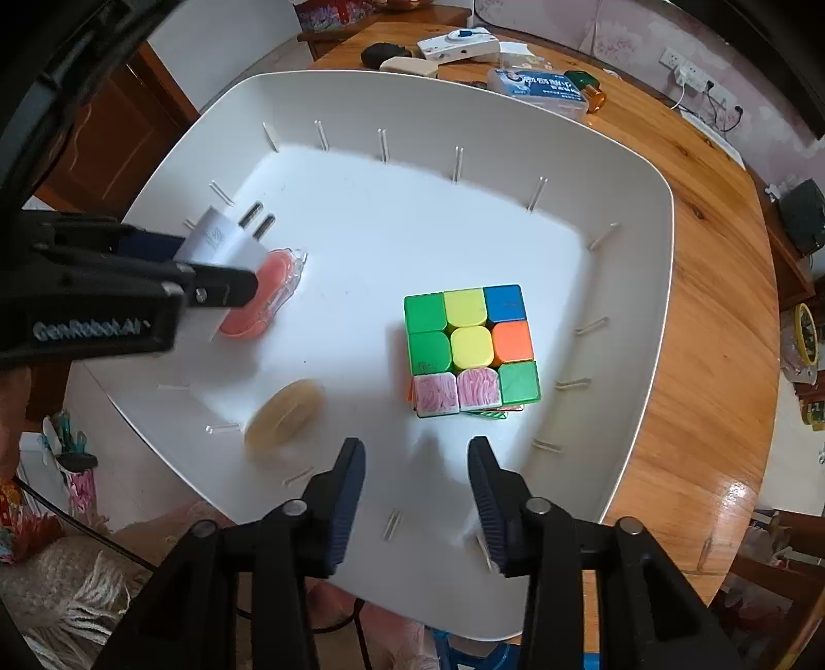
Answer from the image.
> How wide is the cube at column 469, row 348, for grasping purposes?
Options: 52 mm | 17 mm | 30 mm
17 mm
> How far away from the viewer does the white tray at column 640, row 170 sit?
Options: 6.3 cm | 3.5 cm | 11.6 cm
11.6 cm
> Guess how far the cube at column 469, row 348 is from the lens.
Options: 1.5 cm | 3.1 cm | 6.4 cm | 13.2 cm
13.2 cm
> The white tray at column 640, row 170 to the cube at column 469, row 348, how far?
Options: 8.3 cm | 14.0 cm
14.0 cm
